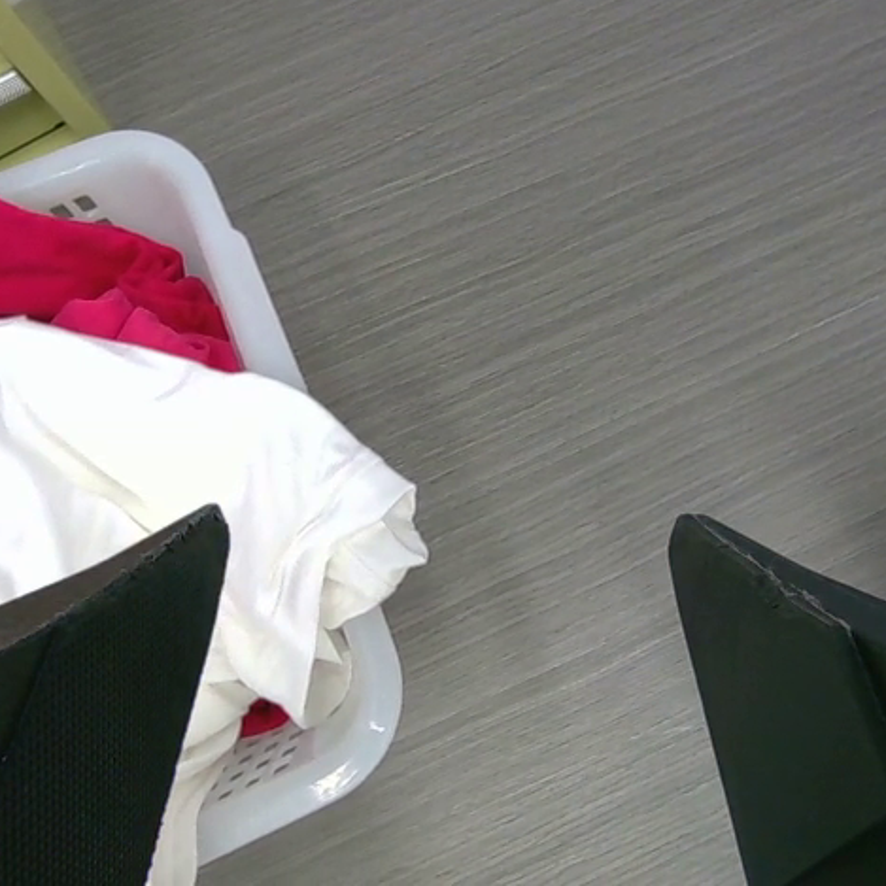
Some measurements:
If I pad the canvas so the white garment seen at (51, 446) ends up centred, which side needs the extra padding, left or right? Format: JSON Answer: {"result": "left"}
In an unaltered print of this photo, which half, left or right, should you tell a friend to check for the part of the white basket seen at (133, 178)? Format: JSON Answer: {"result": "left"}
Which way should the wrist camera pan, left or right, to bring the white basket seen at (133, 178) to the middle of the image? Format: JSON Answer: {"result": "left"}
Suppose the image is cut in two down the middle and only the right piece is saved. Is the part of the white garment seen at (51, 446) in the saved piece? Format: JSON Answer: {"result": "no"}
